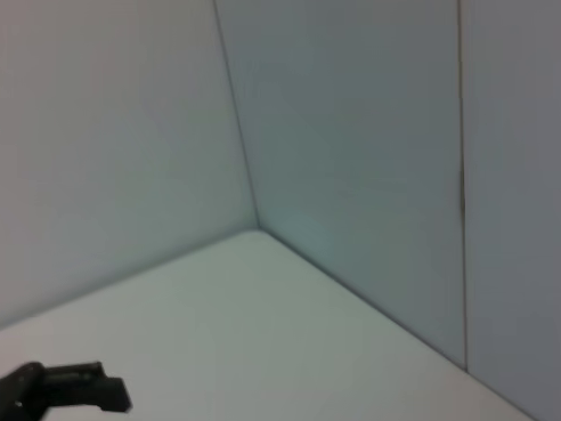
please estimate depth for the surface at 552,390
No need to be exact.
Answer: About 54 centimetres
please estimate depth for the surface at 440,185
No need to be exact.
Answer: About 57 centimetres
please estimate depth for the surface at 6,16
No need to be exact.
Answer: About 71 centimetres
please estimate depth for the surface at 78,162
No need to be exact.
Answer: About 79 centimetres
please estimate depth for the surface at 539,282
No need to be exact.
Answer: About 51 centimetres
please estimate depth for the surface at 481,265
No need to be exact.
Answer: About 56 centimetres
